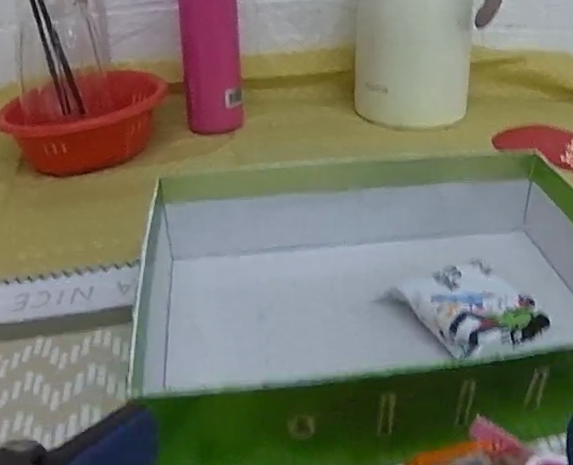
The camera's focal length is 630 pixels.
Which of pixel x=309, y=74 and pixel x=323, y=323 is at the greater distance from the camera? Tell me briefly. Between pixel x=309, y=74 and pixel x=323, y=323, the one lying at greater depth is pixel x=309, y=74.
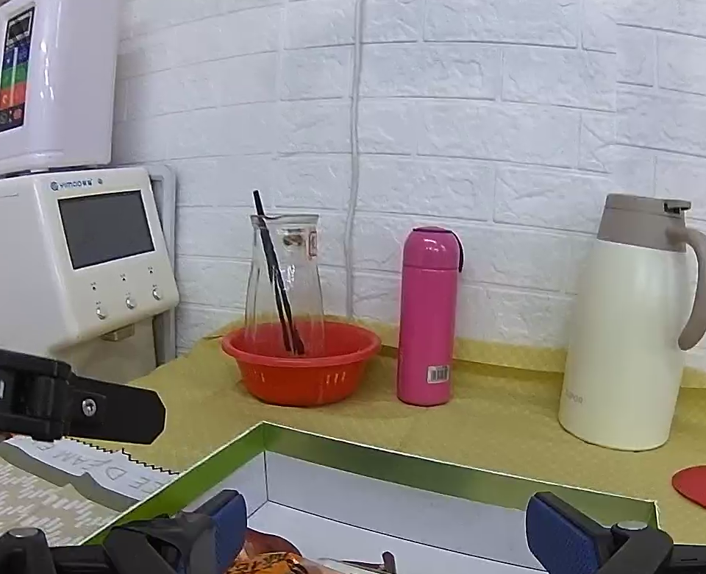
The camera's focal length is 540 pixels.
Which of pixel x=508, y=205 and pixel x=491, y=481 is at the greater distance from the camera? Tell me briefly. Between pixel x=508, y=205 and pixel x=491, y=481, the one lying at greater depth is pixel x=508, y=205.
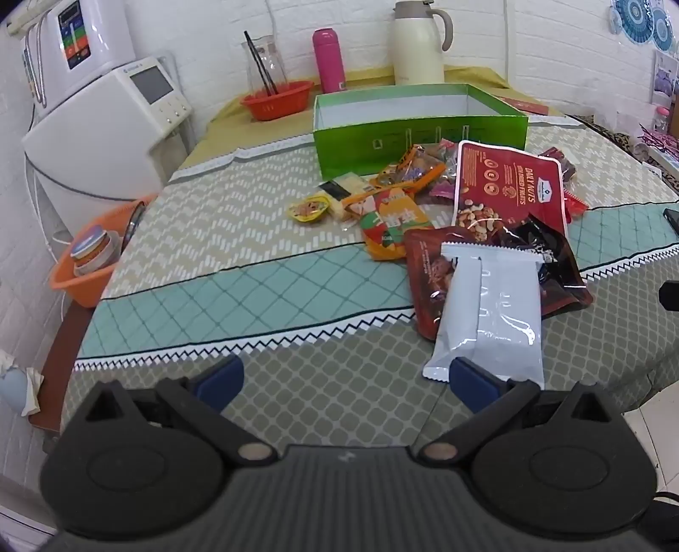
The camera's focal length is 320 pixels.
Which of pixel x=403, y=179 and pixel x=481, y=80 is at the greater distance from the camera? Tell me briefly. Between pixel x=403, y=179 and pixel x=481, y=80, the one lying at greater depth is pixel x=481, y=80.
